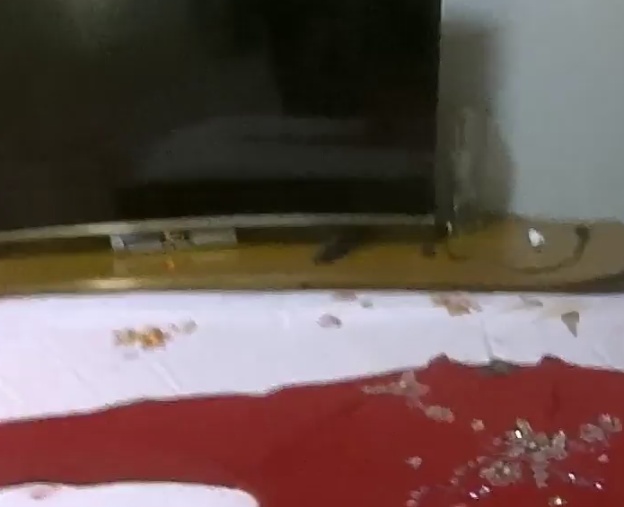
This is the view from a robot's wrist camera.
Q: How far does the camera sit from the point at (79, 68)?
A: 1276 millimetres
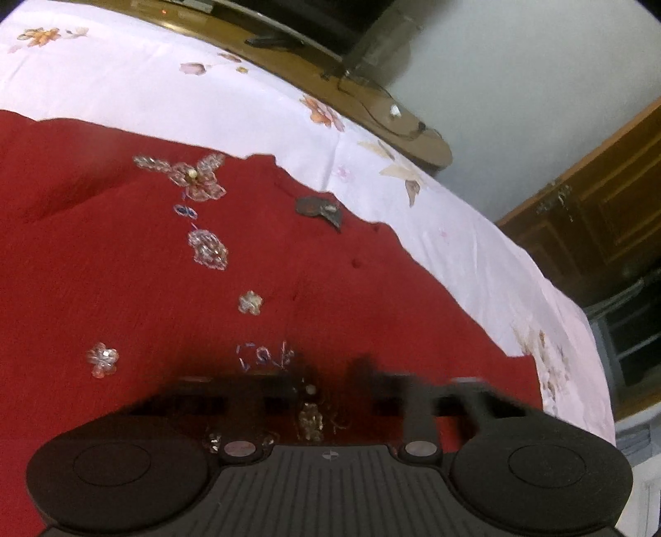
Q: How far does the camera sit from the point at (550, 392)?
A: 382 millimetres
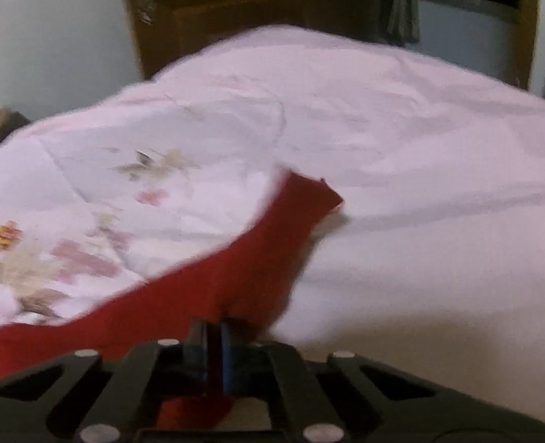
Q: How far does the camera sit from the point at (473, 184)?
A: 231 millimetres
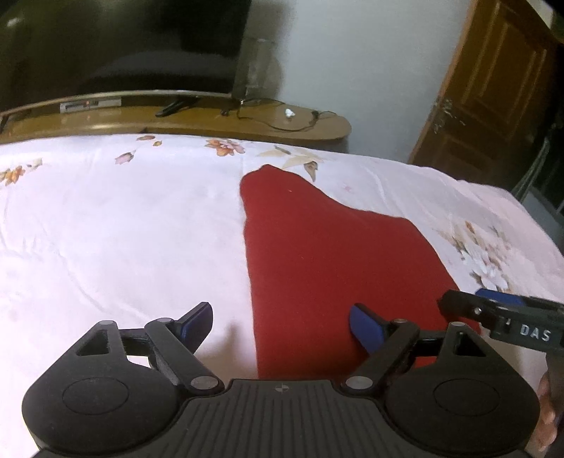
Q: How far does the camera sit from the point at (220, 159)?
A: 395 millimetres
